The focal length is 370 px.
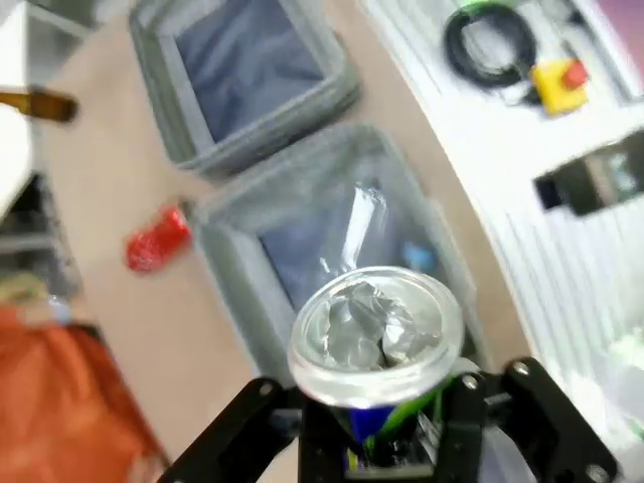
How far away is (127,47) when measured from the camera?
48.2 centimetres

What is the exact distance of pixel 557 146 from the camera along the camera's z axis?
47.8cm

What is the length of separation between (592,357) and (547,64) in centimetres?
49.3

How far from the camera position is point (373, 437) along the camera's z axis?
89mm

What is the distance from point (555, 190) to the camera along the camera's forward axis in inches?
19.05

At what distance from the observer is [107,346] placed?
536mm

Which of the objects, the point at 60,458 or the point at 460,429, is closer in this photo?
the point at 460,429

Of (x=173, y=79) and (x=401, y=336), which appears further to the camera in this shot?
(x=173, y=79)

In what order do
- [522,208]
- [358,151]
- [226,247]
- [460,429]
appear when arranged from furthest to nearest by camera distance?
[522,208]
[226,247]
[358,151]
[460,429]

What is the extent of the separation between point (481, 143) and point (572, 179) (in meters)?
0.155

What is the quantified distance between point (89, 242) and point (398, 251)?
1.612 ft

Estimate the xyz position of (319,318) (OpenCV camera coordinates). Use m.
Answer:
(-0.001, 0.022, 0.109)

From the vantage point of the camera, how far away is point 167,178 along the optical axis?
1.564 ft

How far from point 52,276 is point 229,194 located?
187.5 cm

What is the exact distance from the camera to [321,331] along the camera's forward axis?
105mm

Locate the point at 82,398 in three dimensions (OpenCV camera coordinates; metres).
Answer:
(-0.383, 0.242, 0.456)

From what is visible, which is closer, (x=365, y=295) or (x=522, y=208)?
(x=365, y=295)

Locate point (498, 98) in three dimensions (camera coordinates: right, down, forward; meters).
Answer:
(0.278, -0.235, 0.496)

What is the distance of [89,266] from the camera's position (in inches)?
20.74

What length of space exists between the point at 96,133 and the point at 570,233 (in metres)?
0.786

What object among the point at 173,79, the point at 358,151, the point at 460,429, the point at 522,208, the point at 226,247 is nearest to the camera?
the point at 460,429

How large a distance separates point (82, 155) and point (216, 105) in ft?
0.937

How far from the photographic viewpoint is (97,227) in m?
0.516
